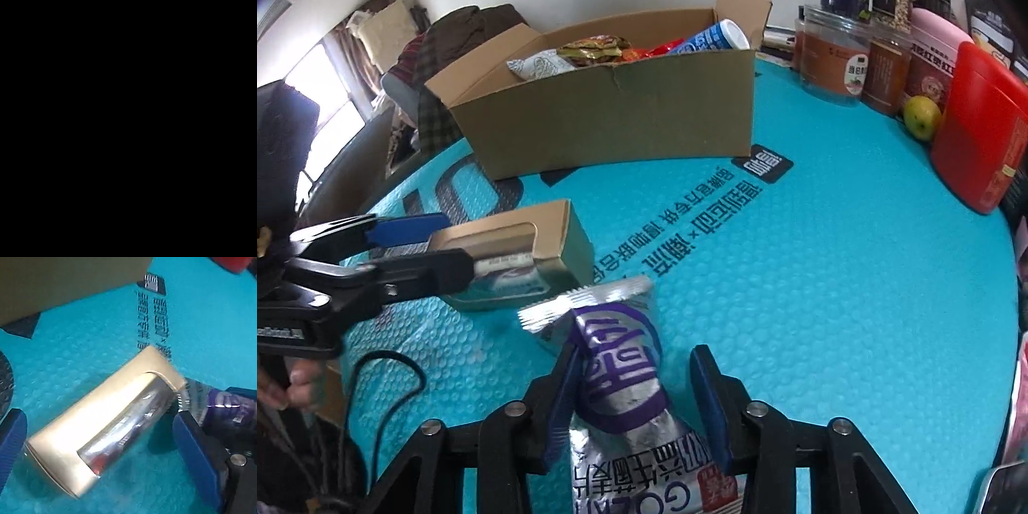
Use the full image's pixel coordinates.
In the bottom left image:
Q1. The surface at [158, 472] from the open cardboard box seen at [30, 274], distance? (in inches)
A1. 6.5 inches.

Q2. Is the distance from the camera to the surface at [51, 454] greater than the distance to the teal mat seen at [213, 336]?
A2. No.

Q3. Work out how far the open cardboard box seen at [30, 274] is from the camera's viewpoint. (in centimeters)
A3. 13.4 centimeters.

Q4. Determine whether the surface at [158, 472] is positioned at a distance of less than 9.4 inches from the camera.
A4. Yes.

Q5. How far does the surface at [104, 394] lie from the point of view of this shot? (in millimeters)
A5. 123 millimeters.

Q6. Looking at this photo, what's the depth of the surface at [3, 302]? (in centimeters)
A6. 14.1 centimeters.

